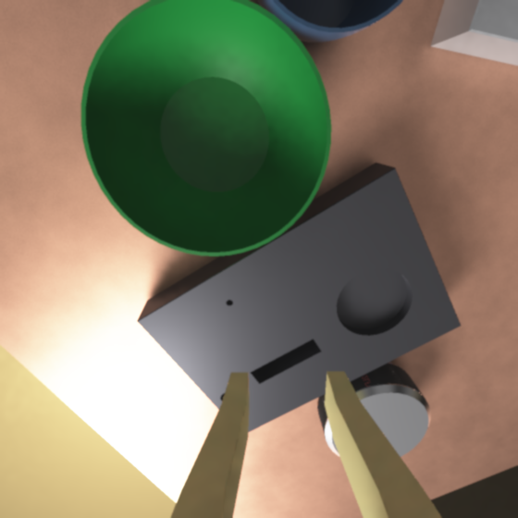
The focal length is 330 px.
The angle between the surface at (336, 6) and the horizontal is 0 degrees.
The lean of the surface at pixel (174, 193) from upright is 39 degrees.
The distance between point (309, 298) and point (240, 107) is 12.3 centimeters.
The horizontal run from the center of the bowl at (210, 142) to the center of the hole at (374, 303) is 14.4 centimeters.
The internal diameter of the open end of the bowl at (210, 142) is 10.9 centimeters.
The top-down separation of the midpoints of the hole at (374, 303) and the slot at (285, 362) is 7.4 centimeters.
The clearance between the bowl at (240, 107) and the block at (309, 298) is 1.4 centimeters.
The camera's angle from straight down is 23 degrees.
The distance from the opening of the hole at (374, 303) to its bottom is 0.8 centimeters.
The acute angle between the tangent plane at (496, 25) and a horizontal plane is 0 degrees.
